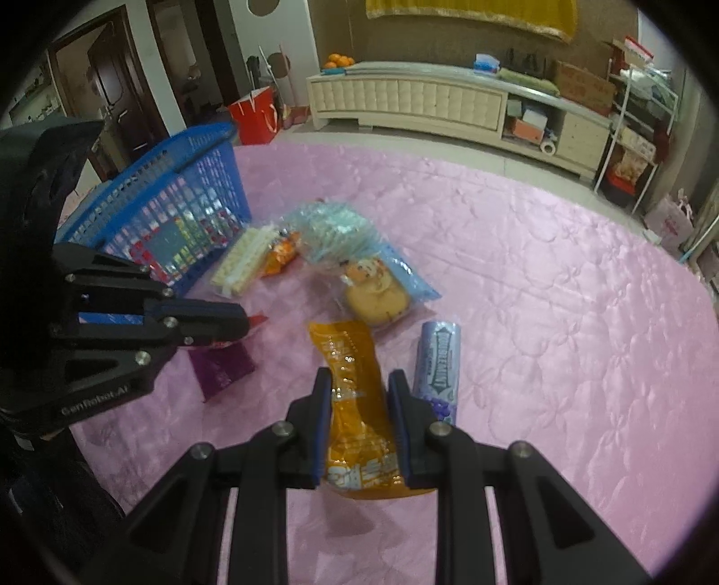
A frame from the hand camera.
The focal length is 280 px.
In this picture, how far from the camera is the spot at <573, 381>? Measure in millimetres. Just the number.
171

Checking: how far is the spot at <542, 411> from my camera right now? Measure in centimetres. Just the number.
16.5

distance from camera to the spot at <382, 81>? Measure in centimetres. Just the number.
107.9

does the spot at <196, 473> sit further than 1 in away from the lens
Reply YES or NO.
YES.

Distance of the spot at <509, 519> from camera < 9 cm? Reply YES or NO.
YES.

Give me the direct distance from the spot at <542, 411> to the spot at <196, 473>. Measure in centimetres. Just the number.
21.7

